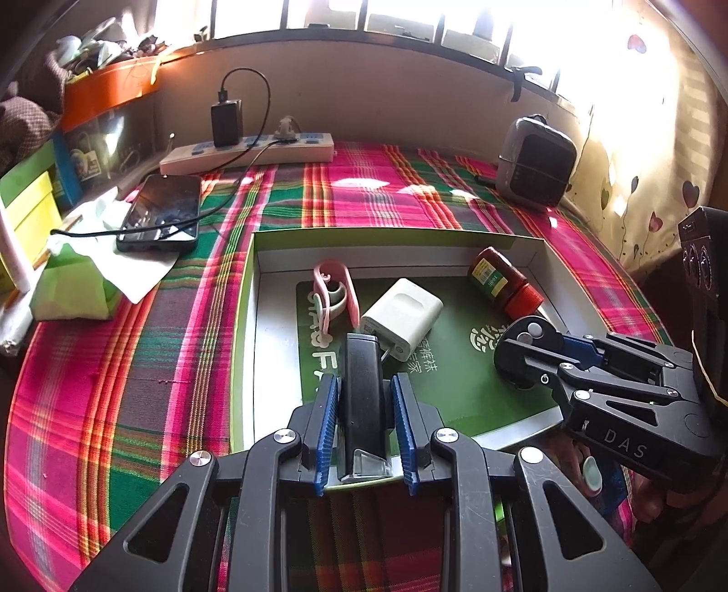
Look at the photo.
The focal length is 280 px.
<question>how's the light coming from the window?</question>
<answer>it's very bright and looks washed out.</answer>
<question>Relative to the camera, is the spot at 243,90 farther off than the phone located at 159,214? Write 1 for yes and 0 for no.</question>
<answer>1</answer>
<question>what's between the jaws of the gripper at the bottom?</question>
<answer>a dark, upright rectangular object with a shiny lower end.</answer>
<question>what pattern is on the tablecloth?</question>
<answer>a colorful plaid</answer>
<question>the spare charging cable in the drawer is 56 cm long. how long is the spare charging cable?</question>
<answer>it's 56 cm long.</answer>
